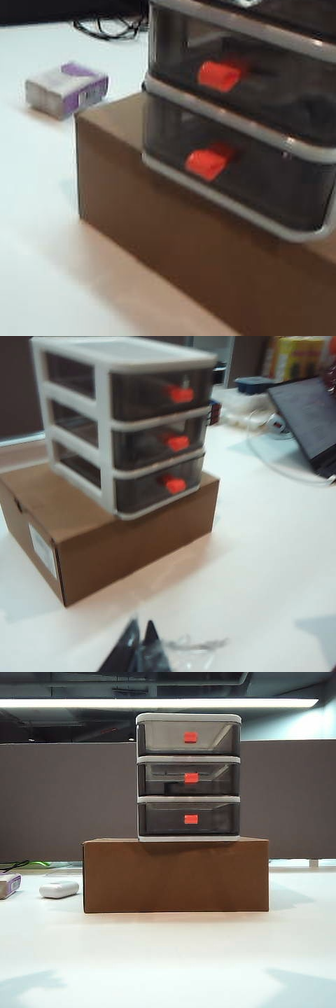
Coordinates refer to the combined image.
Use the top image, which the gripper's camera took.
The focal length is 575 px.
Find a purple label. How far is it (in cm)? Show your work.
Pixel: (67, 88)
Opposite edges: (29, 105), (105, 75)
Size in the image = √((105 − 29)² + (105 − 75)²) = 82 px
Physical size ≈ 8.7 cm
Distance from the camera = focal length × physical size / size in the image = 575 × 8.7 / 82 = 61.0 cm
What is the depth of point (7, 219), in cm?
45.1
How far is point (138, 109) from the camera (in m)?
0.423
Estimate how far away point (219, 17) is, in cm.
28.2
